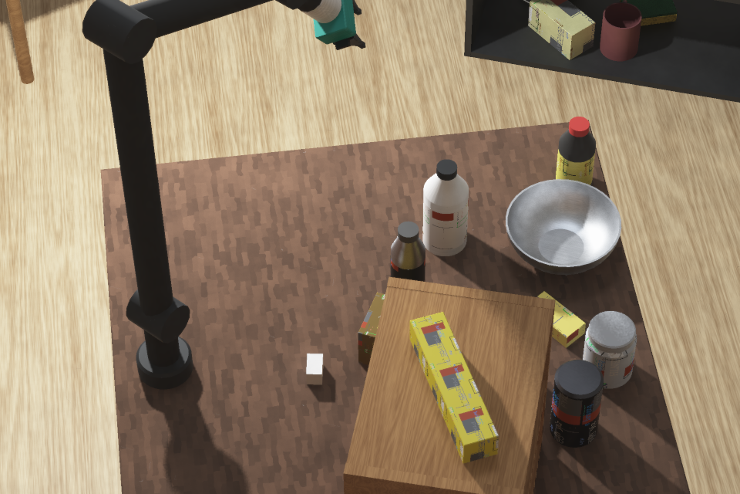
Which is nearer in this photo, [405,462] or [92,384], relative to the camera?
[405,462]

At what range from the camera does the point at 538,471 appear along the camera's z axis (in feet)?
9.49

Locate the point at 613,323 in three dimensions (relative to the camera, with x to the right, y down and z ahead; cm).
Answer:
(33.9, 10.7, 293.2)

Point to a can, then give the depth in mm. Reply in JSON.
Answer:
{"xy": [576, 403], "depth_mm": 2832}

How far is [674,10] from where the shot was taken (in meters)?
4.50

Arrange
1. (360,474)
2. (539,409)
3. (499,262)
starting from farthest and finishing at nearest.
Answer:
(499,262), (539,409), (360,474)

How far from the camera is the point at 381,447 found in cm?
253.6

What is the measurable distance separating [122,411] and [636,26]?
181.6cm

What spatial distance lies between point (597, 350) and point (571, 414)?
0.383 ft

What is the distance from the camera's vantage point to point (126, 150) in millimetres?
2628

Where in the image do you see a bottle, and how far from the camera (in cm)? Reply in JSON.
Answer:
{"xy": [445, 211], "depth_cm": 306.2}

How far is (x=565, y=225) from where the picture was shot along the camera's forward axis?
10.400 ft

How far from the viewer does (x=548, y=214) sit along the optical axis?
124.96 inches

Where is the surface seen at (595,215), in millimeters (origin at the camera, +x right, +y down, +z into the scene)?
(338, -47, 3158)

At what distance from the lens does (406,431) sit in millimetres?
2550

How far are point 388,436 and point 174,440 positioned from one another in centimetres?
48.4

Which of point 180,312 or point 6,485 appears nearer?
point 180,312

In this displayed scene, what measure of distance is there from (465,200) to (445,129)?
50.71 inches

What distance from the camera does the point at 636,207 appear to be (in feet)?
13.78
